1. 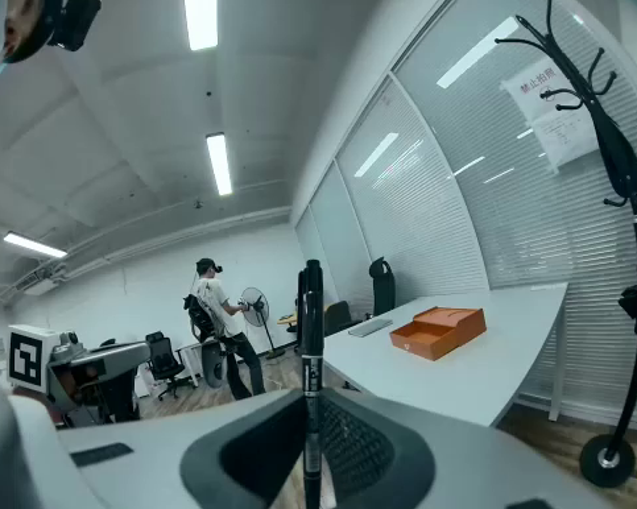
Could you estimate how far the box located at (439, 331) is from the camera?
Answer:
The depth is 62 centimetres.
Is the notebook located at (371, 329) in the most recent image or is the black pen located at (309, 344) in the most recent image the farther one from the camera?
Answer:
My answer is the notebook.
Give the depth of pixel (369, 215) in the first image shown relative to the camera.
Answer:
It's roughly 194 centimetres from the lens.
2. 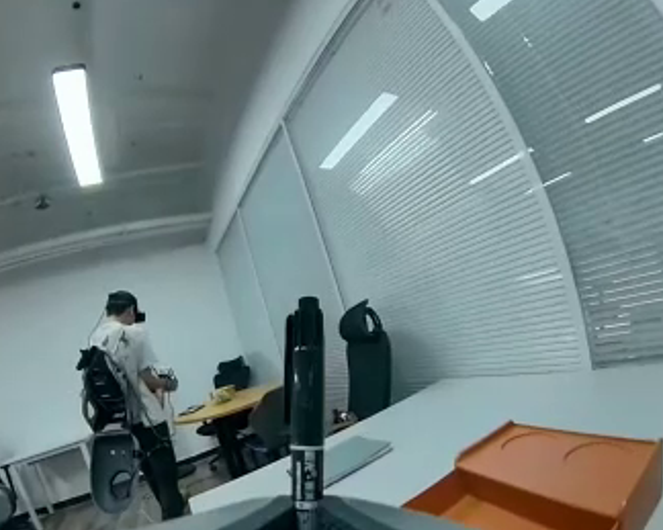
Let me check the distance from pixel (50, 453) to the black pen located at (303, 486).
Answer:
Roughly 371 centimetres.
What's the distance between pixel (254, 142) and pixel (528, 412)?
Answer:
About 233 centimetres.
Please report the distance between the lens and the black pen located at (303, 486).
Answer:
About 9 centimetres.
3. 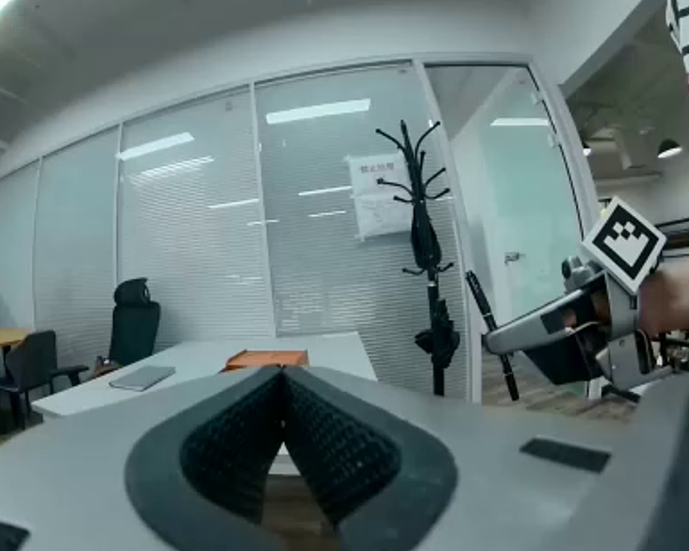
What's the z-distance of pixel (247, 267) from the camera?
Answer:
Its depth is about 149 centimetres.
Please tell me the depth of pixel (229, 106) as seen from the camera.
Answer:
It's about 147 centimetres away.
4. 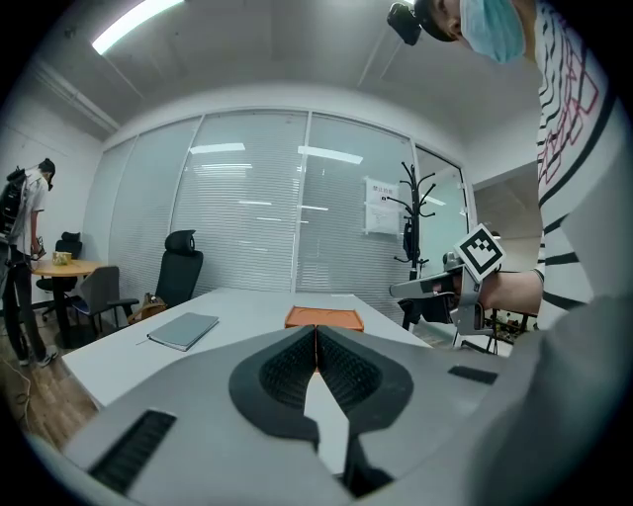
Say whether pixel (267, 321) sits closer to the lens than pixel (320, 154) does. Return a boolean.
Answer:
true
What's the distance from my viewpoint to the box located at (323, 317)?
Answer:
The box located at (323, 317) sits about 49 centimetres away.
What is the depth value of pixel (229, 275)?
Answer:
It's about 103 centimetres away.
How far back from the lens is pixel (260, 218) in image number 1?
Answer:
385 centimetres.
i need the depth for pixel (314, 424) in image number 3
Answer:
Roughly 10 centimetres from the viewpoint.
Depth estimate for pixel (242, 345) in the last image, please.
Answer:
8 centimetres or so.
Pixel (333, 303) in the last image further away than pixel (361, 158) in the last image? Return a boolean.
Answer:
false
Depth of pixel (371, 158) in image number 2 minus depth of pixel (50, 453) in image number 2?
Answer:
Approximately -55 centimetres.
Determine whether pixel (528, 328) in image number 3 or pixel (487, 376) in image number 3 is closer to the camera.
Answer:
pixel (528, 328) in image number 3
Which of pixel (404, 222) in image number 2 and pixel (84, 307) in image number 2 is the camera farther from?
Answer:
I think pixel (84, 307) in image number 2.
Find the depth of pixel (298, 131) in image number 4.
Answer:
Close to 112 centimetres.
